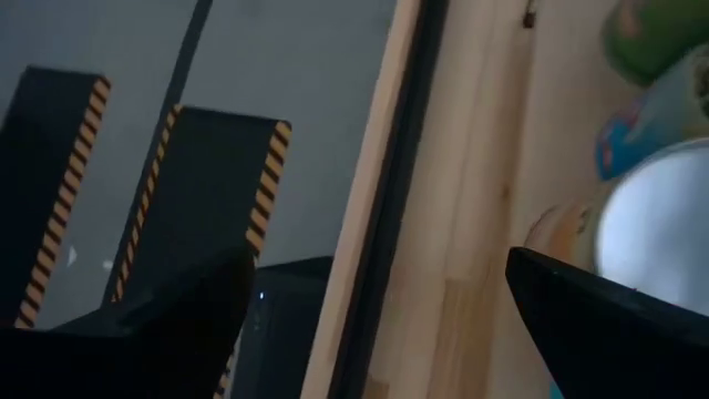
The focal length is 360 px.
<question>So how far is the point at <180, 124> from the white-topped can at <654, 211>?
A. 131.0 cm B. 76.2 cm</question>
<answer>A</answer>
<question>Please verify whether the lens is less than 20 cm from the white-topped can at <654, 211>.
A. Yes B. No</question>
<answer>A</answer>
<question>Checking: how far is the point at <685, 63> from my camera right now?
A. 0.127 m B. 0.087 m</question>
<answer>A</answer>
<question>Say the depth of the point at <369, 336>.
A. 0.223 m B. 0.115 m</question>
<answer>A</answer>
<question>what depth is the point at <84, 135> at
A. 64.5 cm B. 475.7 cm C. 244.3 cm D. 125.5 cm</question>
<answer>D</answer>
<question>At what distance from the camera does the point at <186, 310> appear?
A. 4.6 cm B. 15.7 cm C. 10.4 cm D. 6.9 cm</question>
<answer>D</answer>
